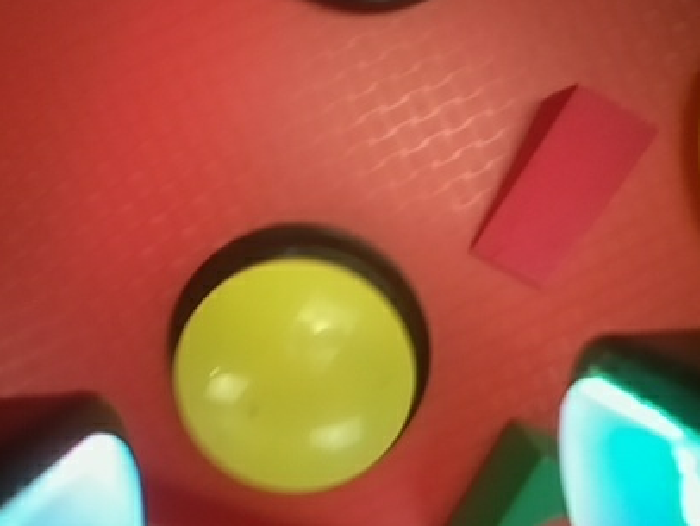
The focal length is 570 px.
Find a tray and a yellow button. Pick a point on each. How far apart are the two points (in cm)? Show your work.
Tray: pixel (97, 95), depth ≈ 18.4 cm
Yellow button: pixel (297, 363), depth ≈ 16.2 cm
Offset in the image plane ≈ 10.6 cm
Depth offset = 18.4 − 16.2 = 2.2 cm
Straight-line distance = √(offset in the image plane² + depth offset²) = √(10.6² + 2.2²) = 10.8 cm
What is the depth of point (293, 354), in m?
0.162
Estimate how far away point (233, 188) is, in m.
0.187
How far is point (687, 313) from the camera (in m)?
0.195
